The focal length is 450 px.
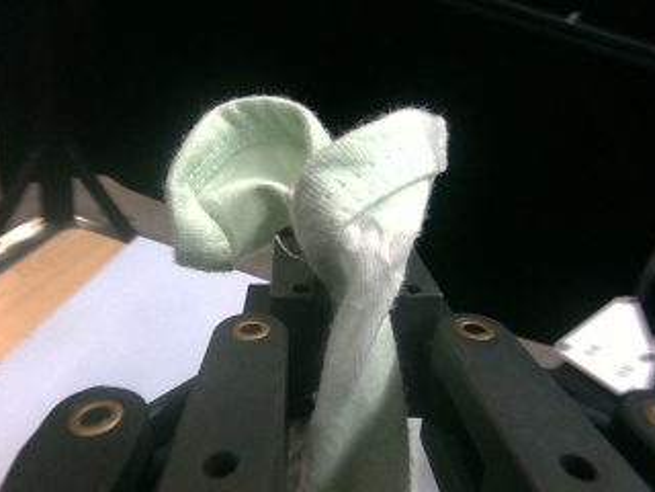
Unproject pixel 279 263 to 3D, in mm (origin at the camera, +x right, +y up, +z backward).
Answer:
(-10, -4, -94)

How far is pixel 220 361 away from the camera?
65 millimetres

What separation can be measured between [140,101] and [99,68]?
0.160 metres

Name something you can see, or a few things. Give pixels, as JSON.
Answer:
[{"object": "green cloth", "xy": [342, 257]}]

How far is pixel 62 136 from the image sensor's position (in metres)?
1.289

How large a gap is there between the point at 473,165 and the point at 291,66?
507 millimetres

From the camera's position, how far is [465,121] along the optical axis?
1.056 metres

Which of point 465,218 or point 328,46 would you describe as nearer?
point 328,46

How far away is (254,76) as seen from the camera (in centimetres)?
114.0

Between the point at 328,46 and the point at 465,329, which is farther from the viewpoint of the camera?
the point at 328,46

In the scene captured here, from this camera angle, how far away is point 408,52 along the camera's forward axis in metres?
1.013

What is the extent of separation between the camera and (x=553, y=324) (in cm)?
126.5

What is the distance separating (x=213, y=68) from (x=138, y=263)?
807 mm

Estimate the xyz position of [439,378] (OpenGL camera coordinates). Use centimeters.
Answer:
(1.9, -2.2, -7.7)

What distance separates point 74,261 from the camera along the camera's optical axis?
20.66 inches

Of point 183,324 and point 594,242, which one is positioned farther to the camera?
point 594,242

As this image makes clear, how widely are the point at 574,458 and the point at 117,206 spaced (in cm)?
160.3

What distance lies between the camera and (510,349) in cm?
7.1
